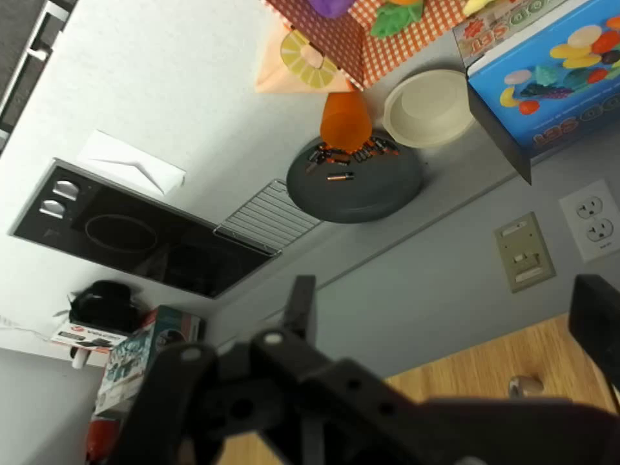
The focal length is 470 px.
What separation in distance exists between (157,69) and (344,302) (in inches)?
22.06

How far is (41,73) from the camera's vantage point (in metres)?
0.743

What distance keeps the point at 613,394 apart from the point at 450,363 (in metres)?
0.107

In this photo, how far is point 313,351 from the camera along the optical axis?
11.1 centimetres

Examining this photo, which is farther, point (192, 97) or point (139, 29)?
point (192, 97)

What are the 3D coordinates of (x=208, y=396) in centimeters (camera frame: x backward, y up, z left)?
(-10.6, -3.6, 2.2)

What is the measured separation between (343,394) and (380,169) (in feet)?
2.696

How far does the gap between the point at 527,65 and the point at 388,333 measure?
527mm

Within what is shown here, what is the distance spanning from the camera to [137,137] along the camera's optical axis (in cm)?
84.3

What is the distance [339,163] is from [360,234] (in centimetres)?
20.8

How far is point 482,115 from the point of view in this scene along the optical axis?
1.776 ft

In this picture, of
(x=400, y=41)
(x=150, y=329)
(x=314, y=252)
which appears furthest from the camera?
(x=150, y=329)

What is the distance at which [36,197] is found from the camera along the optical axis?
0.971 metres

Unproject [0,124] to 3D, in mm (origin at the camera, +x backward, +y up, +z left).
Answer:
(-1227, 265, 755)

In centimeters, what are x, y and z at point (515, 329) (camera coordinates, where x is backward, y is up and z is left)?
(-67.1, -14.2, -30.1)

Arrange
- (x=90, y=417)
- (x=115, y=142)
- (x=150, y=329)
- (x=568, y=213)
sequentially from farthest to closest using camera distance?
(x=90, y=417), (x=150, y=329), (x=115, y=142), (x=568, y=213)

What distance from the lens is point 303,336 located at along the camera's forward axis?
12.7 cm

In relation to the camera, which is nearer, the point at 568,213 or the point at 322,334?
the point at 568,213

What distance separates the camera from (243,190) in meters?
0.956

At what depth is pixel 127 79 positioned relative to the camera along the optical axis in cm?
74.5

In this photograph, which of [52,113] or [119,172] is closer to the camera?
[52,113]

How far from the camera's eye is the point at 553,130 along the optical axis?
59.8 centimetres

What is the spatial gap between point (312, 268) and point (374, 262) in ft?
0.649
